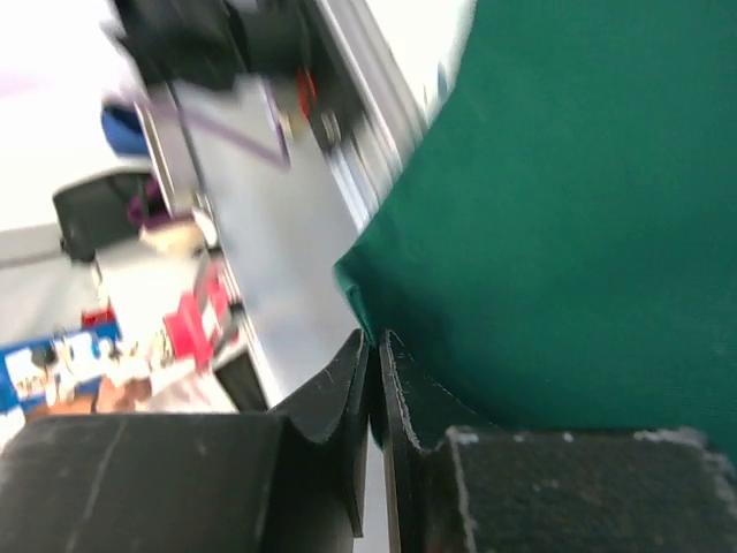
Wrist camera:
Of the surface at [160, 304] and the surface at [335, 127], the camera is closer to the surface at [335, 127].
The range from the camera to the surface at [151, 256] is 2.36 m.
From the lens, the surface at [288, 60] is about 0.36 m away.
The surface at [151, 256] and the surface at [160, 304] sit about 0.27 m from each other.
